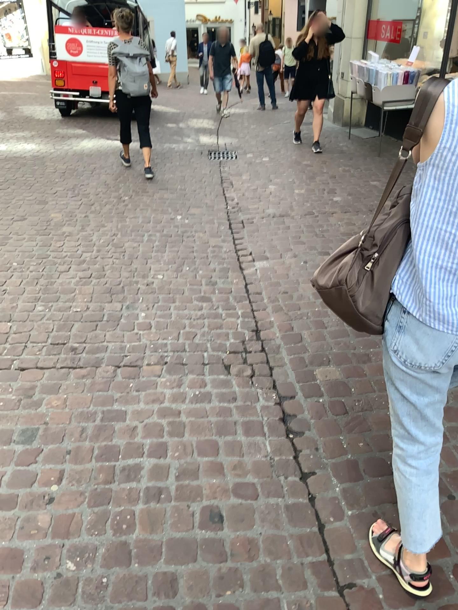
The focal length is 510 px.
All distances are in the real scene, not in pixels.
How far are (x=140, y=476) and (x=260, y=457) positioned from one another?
0.46 metres

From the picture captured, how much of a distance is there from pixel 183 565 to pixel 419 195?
1273mm

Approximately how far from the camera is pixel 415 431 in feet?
4.27

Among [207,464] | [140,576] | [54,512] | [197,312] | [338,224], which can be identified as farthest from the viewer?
[338,224]

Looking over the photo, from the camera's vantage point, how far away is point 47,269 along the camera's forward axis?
3.40 meters

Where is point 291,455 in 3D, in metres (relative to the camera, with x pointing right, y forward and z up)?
(0.25, 2.01, -0.62)

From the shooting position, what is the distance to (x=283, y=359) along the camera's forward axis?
2570mm

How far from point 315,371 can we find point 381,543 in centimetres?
106

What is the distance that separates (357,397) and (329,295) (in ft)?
4.10

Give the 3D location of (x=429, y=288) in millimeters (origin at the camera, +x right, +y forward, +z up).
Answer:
(421, 1061, 21)

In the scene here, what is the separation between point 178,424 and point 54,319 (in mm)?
1120

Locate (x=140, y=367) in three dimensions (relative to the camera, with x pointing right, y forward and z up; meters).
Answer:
(-0.42, 2.47, -0.33)

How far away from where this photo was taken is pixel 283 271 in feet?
11.4

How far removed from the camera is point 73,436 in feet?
6.65

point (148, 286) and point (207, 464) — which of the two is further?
point (148, 286)

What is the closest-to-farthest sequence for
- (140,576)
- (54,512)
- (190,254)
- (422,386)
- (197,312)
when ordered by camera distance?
(422,386)
(140,576)
(54,512)
(197,312)
(190,254)

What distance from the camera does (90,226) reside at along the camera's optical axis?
13.5 ft

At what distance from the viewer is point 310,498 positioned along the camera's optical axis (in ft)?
5.97

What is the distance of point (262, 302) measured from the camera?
122 inches

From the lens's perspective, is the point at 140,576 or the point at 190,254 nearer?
the point at 140,576

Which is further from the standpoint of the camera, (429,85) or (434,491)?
(434,491)

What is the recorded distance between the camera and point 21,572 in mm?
1523

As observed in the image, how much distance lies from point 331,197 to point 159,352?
3.01 meters
